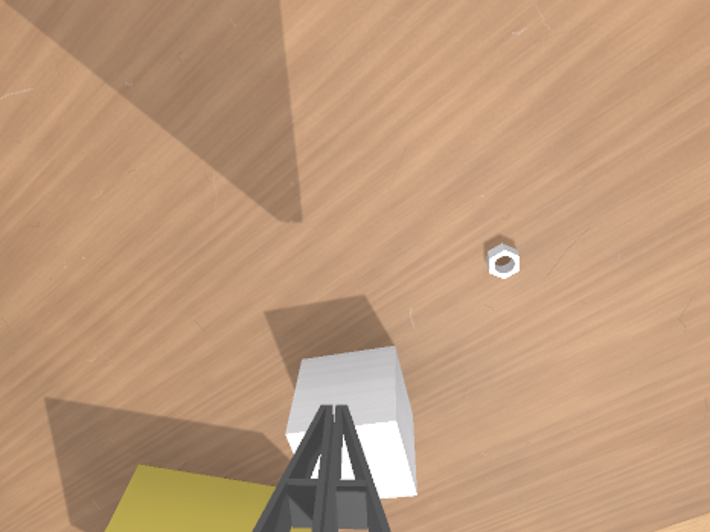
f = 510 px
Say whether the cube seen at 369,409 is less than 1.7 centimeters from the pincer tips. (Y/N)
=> N
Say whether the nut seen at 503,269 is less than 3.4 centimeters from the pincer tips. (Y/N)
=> N
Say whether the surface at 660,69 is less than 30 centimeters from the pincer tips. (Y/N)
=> Y
